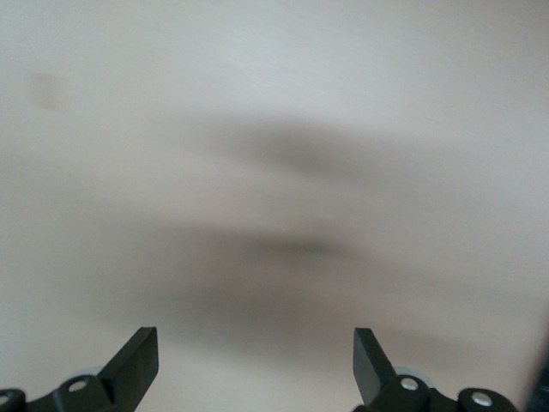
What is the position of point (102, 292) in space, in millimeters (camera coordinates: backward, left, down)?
(-356, 188, 89)

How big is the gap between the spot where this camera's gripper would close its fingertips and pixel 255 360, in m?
0.23

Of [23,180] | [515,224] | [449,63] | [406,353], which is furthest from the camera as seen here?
[406,353]

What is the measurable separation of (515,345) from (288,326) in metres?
0.23

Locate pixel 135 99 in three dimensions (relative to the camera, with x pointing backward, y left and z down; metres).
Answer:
(-0.288, 0.124, -0.096)

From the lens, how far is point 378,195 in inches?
11.84

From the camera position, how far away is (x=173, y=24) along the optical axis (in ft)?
0.87

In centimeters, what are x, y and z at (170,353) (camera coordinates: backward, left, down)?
(-37.7, 12.2, 16.3)

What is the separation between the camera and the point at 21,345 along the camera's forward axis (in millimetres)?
389

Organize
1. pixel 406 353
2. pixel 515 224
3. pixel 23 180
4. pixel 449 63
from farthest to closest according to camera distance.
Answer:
pixel 406 353 → pixel 23 180 → pixel 515 224 → pixel 449 63

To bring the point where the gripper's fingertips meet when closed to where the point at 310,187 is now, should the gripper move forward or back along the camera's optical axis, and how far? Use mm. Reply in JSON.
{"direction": "forward", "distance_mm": 138}

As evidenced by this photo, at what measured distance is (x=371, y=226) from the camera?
31.1cm

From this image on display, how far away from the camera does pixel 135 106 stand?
290mm

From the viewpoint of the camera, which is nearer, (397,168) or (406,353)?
(397,168)

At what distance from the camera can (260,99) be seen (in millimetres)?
281

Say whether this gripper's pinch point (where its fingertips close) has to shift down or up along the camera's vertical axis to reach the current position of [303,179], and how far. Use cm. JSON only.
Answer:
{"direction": "up", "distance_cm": 8.9}

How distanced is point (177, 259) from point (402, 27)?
0.29m

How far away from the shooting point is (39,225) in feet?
1.10

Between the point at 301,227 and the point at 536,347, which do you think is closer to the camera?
the point at 301,227

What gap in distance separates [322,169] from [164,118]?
0.483 ft

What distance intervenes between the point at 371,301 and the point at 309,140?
17.5 centimetres

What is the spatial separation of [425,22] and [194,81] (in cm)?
19.0

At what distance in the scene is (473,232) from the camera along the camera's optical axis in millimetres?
305

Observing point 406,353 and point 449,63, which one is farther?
point 406,353

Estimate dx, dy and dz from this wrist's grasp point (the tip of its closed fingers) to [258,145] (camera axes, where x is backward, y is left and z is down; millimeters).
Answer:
(-129, 6, -119)

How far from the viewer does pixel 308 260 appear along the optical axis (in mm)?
327

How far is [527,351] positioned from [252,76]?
38.6 cm
